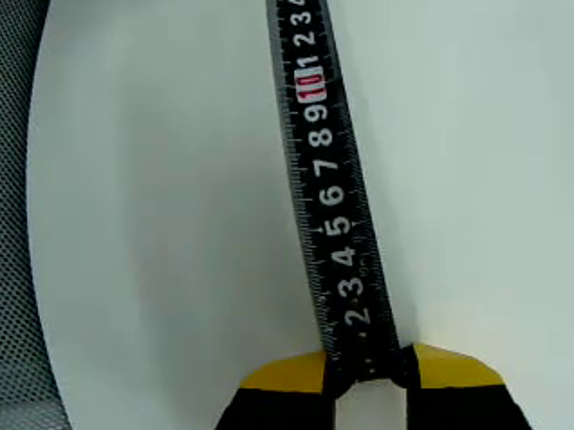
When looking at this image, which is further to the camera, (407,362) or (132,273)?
(132,273)

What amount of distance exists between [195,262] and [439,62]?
0.410 feet

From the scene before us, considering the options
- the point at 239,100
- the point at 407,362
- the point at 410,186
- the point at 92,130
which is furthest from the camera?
the point at 92,130

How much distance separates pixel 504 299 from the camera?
11.8 centimetres

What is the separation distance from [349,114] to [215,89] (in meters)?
0.064

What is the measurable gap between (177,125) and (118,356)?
0.112 meters

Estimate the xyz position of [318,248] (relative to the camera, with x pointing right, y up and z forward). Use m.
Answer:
(0.010, -0.011, 0.120)

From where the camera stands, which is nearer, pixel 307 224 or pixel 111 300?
pixel 307 224

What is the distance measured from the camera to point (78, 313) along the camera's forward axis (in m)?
0.172

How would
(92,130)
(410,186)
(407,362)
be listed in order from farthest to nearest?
(92,130) > (410,186) > (407,362)

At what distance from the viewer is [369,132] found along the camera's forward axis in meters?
0.136

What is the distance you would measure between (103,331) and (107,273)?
0.095ft

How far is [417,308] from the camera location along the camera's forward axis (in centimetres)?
12.7

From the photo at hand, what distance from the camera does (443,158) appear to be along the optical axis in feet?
0.417

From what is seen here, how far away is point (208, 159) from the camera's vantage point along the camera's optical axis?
15.4 centimetres

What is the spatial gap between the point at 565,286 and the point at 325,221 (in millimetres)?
92

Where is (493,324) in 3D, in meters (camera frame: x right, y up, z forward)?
(0.071, -0.041, 0.119)

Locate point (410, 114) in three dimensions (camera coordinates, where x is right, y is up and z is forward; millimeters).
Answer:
(45, 37, 131)

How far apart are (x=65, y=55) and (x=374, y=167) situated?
0.195 m

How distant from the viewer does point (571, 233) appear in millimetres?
111

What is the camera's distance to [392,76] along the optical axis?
0.440 ft

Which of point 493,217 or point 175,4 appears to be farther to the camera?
point 175,4

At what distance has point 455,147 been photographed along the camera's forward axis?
0.413ft
